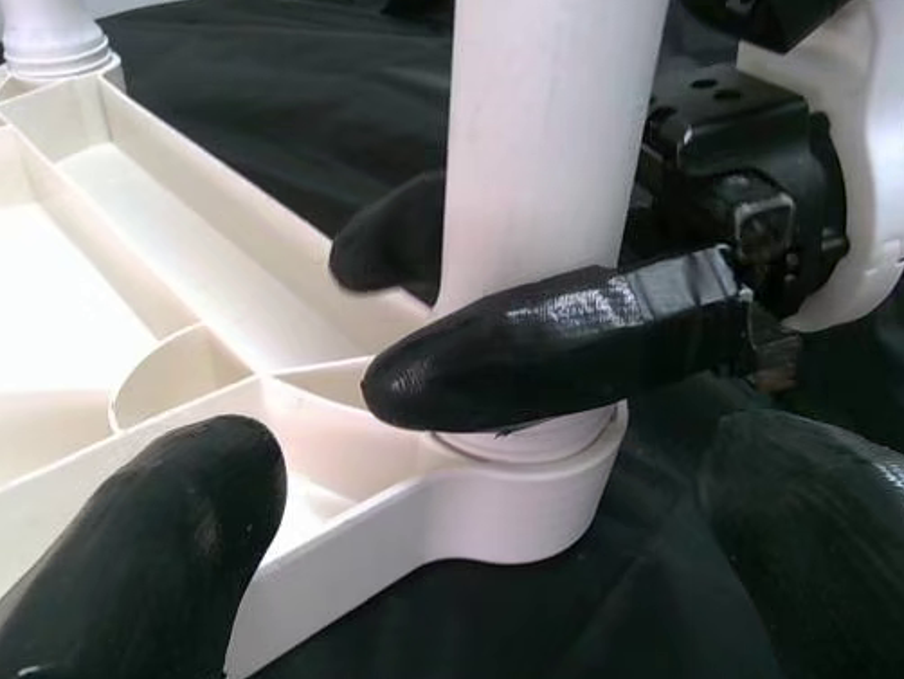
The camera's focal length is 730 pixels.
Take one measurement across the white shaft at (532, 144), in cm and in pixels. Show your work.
Real size ≈ 3.4 cm
Edge pixels: (448, 139), (639, 151)
Size in pixels = √((639 - 448)² + (151 - 139)²) = 191 px
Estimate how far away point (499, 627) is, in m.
0.191
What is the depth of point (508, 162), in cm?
12.7
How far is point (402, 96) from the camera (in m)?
0.404
